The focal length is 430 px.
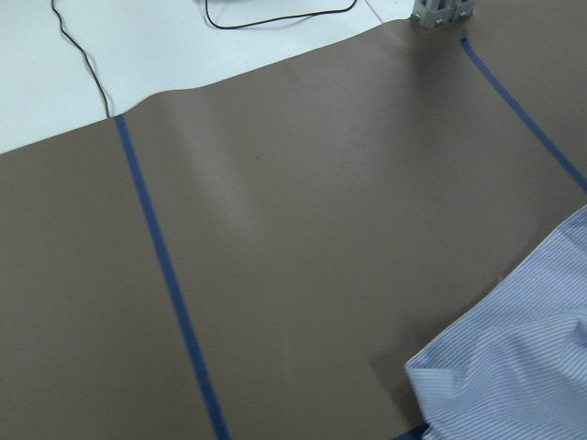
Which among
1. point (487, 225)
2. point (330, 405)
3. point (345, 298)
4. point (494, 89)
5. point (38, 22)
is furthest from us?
point (38, 22)

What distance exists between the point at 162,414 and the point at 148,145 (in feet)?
0.864

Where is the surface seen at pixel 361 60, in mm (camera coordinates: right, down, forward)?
(78, -186, 490)

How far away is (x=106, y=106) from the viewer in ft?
2.018

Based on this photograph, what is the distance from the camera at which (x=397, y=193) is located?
0.411 m

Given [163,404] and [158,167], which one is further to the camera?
[158,167]

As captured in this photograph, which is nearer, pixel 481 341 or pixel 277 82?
pixel 481 341

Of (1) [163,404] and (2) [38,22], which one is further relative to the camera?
(2) [38,22]

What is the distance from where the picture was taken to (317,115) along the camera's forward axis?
45.7 centimetres

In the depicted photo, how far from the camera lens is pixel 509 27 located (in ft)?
1.657

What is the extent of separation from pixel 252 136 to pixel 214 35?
315 millimetres

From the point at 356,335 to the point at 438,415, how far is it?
0.276ft

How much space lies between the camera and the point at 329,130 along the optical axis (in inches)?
17.59

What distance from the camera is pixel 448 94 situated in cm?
46.3

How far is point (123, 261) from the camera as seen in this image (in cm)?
39.0

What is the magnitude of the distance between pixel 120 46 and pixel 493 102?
0.551 m

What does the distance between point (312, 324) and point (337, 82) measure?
271 mm

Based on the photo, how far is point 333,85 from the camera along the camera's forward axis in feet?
1.558

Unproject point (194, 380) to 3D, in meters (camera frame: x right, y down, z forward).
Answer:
(-0.079, 0.127, 0.342)

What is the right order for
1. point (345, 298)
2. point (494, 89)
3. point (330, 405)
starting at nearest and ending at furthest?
point (330, 405)
point (345, 298)
point (494, 89)

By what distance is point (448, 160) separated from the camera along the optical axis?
425 millimetres

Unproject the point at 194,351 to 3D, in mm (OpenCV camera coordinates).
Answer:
(-82, 106, 352)

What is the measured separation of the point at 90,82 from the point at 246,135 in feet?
1.107
